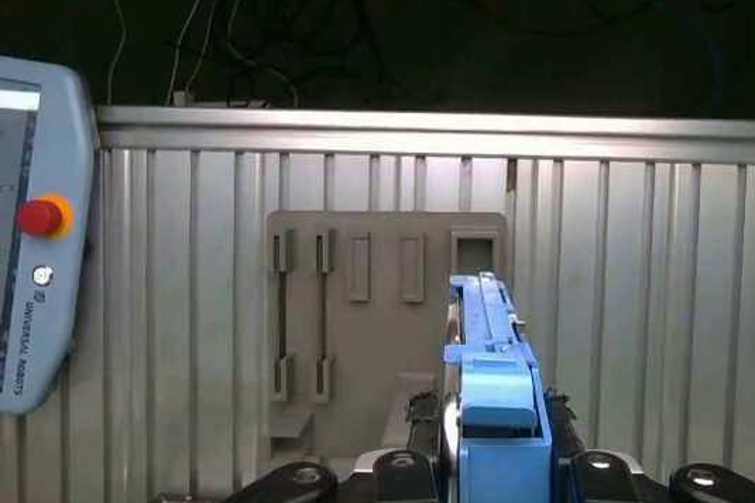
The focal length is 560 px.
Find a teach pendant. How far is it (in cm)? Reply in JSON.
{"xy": [33, 267], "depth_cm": 45.7}
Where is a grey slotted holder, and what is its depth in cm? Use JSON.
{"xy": [385, 297], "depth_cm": 48.1}
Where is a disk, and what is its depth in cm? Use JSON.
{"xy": [480, 331], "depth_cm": 18.2}
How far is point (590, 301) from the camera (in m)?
0.487
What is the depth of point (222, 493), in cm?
50.0
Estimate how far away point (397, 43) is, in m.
1.300
